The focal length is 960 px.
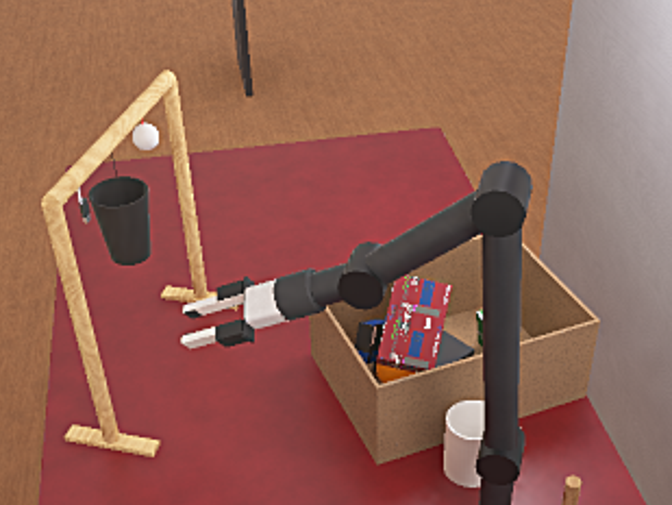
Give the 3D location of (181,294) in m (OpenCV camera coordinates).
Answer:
(-0.306, 0.085, 1.911)

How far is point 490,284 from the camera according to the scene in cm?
111.7

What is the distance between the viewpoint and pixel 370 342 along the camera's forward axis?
1636 mm

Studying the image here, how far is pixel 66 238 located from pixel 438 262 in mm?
694

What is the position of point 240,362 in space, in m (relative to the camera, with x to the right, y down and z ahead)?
(-0.176, 0.202, 1.757)

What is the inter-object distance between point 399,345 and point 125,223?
1.571 ft

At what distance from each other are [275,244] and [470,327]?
488mm

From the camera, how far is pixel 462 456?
1.459 metres

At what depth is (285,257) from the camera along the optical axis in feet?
6.648

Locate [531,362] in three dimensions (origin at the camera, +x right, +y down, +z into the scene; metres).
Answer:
(0.319, 0.179, 1.548)

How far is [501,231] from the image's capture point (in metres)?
1.059

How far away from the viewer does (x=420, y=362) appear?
156.6 cm

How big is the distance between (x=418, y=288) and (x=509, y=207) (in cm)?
58.4

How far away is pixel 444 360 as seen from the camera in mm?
1707

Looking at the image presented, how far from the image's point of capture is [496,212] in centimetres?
104.7

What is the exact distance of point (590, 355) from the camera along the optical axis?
5.244 feet
